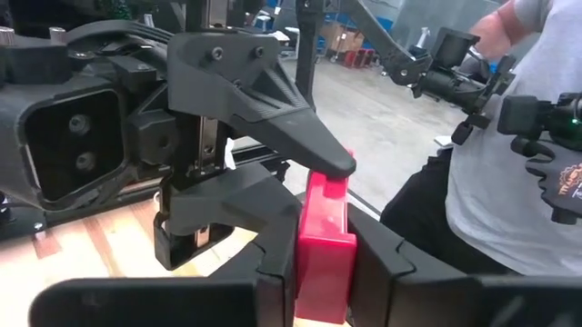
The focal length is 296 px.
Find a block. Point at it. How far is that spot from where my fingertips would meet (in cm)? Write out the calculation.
Where the fingertips would meet: at (319, 218), depth ≈ 11.0 cm
Block: at (325, 238), depth ≈ 7.4 cm
Forward = object depth − fingertip depth = 7.4 − 11.0 = -3.6 cm
Right of the fingertips ≈ -0.2 cm
Down from the fingertips ≈ -0.1 cm
Distance = √(forward² + right² + down²) = √((-3.6)² + (-0.2)² + (-0.1)²) = 3.6 cm
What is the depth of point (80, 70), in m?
0.120
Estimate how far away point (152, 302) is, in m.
0.035
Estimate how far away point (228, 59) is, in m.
0.124
